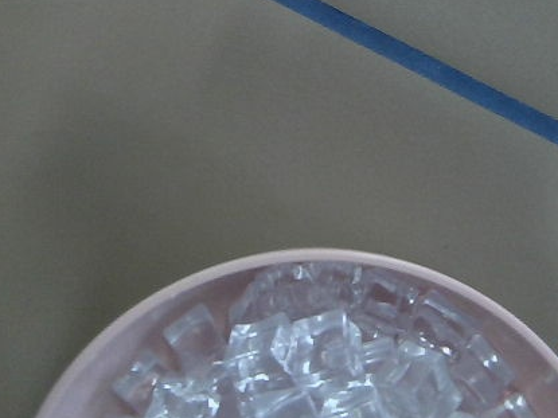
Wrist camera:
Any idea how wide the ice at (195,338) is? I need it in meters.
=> about 0.019 meters
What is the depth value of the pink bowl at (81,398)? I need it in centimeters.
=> about 22.4 centimeters
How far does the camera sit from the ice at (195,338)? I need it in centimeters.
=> about 25.4 centimeters
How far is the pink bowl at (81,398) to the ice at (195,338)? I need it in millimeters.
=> about 49 millimeters
